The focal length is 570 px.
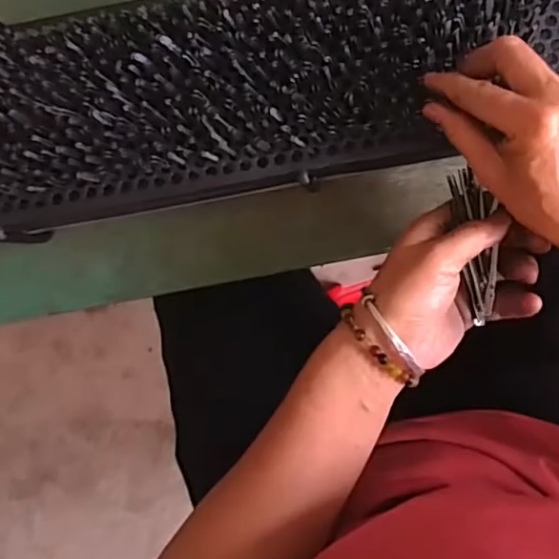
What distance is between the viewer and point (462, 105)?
29.9 cm

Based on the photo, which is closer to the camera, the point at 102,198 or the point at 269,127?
the point at 269,127

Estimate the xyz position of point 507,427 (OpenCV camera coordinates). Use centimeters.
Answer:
(15.4, 9.6, 38.7)

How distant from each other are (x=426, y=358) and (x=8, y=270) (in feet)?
1.109

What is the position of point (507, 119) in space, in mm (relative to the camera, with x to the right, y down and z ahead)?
(117, -82, 272)

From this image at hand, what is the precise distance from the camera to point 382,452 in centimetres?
39.0

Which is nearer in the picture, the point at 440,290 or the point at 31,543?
the point at 440,290

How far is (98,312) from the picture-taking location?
3.695ft

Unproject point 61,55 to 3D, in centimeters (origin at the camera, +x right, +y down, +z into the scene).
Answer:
(-14.4, -15.1, 38.5)

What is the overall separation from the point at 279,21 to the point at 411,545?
0.985ft

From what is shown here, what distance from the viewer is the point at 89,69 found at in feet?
1.244

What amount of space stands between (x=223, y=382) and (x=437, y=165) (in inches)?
10.71

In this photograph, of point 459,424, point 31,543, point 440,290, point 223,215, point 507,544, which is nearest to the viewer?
point 507,544

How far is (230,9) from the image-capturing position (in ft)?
1.176

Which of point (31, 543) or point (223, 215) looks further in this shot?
point (31, 543)

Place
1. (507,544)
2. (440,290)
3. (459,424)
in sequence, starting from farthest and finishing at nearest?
1. (459,424)
2. (440,290)
3. (507,544)

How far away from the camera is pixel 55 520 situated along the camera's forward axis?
1.215 metres

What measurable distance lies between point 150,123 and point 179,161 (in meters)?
0.031

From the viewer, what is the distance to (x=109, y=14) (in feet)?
1.254

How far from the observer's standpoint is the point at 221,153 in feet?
1.247

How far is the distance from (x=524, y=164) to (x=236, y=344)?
33.4 centimetres

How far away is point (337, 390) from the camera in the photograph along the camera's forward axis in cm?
33.1

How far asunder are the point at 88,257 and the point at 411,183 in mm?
261
